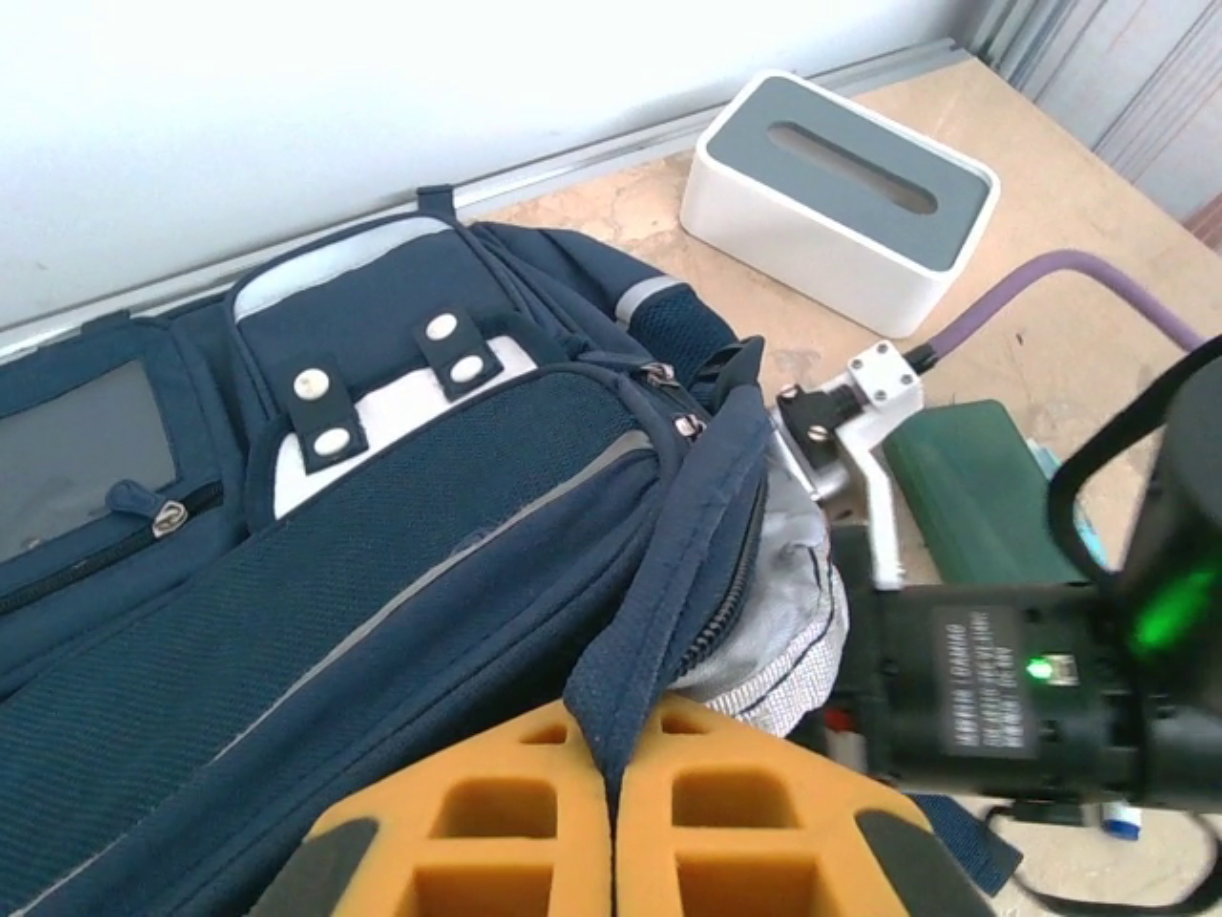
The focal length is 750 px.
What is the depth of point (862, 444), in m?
0.231
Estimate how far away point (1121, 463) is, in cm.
45.7
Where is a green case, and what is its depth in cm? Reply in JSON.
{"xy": [969, 476], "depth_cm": 40.2}
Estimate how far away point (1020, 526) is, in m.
0.388
